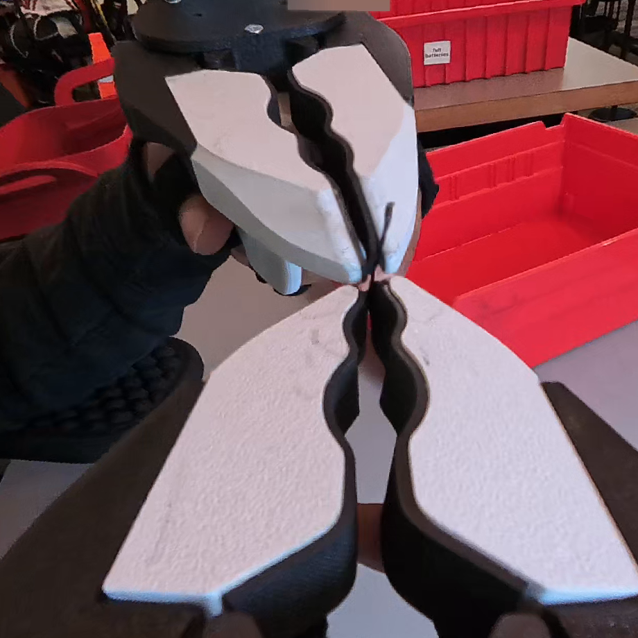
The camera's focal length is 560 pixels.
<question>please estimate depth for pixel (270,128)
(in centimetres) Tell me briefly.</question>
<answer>Measured from the camera, pixel (270,128) is 15.0 cm away.</answer>
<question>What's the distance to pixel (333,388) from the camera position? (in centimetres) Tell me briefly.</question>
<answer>Measured from the camera, pixel (333,388) is 9.4 cm away.</answer>
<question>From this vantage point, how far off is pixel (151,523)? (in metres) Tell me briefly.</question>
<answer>Measured from the camera, pixel (151,523) is 0.074 m away.</answer>
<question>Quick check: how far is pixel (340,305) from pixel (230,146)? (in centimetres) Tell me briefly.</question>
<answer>The distance of pixel (340,305) from pixel (230,146) is about 5.7 cm.</answer>
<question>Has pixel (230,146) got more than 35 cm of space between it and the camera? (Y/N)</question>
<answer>N</answer>
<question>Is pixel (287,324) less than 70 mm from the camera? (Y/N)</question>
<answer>N</answer>
